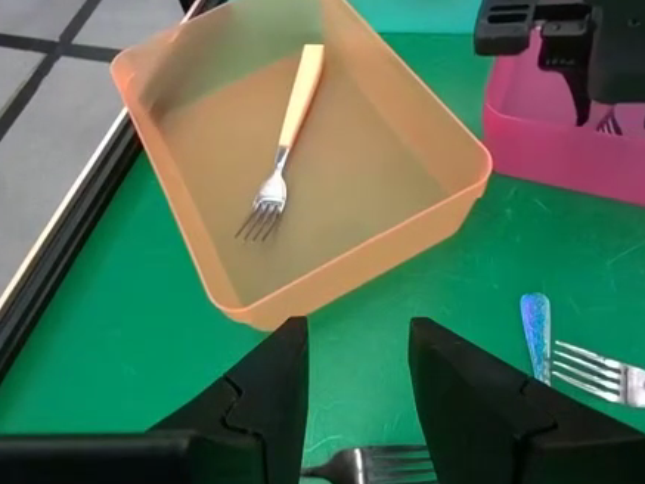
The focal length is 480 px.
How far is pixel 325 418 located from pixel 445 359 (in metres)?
0.23

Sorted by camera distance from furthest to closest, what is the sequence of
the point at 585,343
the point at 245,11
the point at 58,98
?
the point at 58,98 > the point at 245,11 > the point at 585,343

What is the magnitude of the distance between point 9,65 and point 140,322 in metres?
2.01

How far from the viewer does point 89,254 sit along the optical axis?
0.37 m

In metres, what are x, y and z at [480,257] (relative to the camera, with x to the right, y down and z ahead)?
(0.108, 0.011, 0.329)

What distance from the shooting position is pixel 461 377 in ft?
0.25

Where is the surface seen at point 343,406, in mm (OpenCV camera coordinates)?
(13, 102, 293)

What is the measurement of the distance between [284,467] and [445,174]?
12.36 inches

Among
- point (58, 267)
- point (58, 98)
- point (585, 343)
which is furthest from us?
point (58, 98)

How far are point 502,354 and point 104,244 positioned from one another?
0.997ft

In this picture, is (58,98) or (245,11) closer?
(245,11)

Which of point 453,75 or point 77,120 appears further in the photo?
point 77,120

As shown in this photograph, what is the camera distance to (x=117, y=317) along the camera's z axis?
0.34 meters

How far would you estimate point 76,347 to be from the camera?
0.34 meters

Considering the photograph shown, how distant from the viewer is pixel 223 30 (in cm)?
40.2

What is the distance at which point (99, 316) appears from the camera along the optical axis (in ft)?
1.14

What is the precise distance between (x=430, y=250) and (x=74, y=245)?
0.891ft

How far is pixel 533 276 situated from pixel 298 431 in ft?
0.90

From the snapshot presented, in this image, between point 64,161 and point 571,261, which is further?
point 64,161

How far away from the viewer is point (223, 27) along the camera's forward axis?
401 mm

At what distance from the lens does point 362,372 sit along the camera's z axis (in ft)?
0.99

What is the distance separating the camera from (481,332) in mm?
304

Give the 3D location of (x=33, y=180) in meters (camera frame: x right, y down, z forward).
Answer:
(-0.957, -0.202, 1.561)
